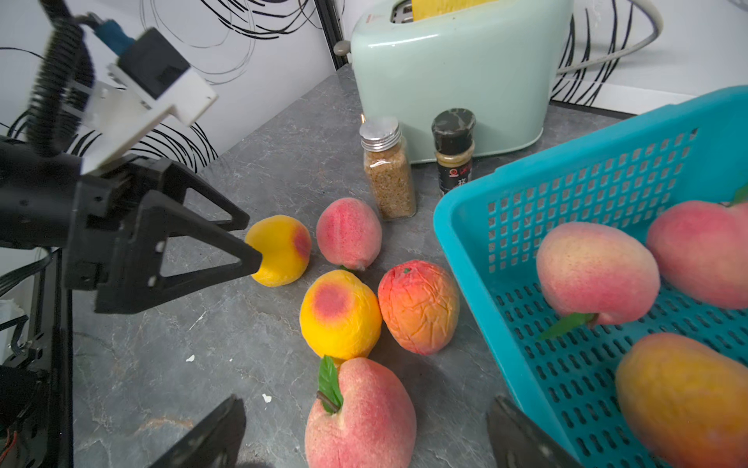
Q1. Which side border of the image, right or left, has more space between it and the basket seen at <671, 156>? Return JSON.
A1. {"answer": "left"}

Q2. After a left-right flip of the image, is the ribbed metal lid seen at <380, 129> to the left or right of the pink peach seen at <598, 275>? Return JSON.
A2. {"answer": "right"}

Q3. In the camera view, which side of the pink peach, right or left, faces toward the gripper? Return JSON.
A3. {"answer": "left"}

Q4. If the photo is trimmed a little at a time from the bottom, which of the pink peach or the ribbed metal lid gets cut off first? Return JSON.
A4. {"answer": "the pink peach"}

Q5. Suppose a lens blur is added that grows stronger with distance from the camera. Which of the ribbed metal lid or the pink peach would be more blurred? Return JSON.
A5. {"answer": "the ribbed metal lid"}

